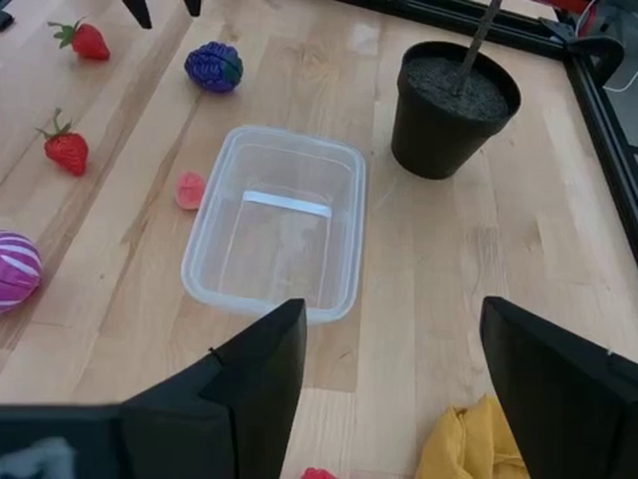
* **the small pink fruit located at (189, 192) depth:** 37.6cm.
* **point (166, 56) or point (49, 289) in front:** Point (49, 289).
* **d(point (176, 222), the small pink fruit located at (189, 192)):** 2.8cm.
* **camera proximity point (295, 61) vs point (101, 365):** Point (101, 365).
